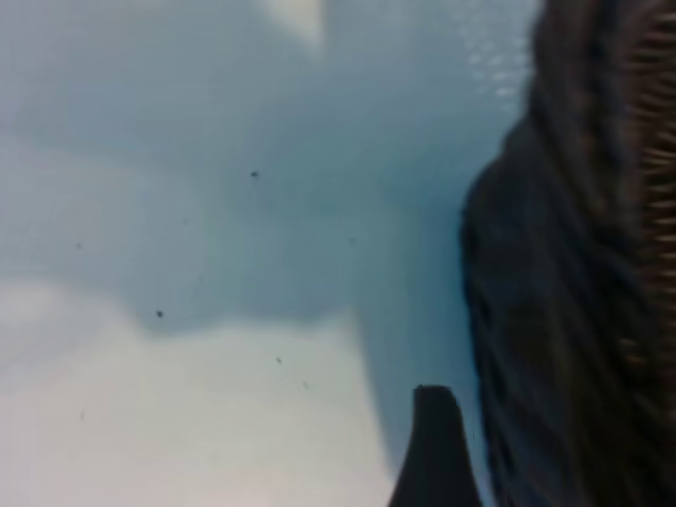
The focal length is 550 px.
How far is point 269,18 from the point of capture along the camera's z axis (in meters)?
0.17

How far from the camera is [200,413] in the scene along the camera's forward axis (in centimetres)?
15.9

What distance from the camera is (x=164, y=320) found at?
15.7cm

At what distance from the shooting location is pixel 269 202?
169 mm

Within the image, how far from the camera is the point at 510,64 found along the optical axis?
0.20 m

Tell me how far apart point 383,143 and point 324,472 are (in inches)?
4.22

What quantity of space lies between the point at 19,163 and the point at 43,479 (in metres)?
0.09

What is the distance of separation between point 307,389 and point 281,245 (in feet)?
0.15

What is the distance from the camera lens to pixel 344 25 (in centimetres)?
18.1

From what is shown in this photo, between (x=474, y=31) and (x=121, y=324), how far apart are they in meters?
0.15

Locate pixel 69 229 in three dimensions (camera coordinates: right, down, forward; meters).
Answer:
(-0.076, -0.003, 0.151)

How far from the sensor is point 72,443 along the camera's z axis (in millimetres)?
149

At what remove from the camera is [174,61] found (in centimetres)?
16.4

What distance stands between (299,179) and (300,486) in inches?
3.73

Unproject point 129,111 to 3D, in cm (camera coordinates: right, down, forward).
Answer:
(-6.2, -3.7, 15.9)

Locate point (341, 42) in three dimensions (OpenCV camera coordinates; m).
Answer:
(-0.001, -0.065, 0.180)

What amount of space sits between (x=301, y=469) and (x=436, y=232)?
0.09 metres

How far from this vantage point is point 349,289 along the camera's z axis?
175 millimetres
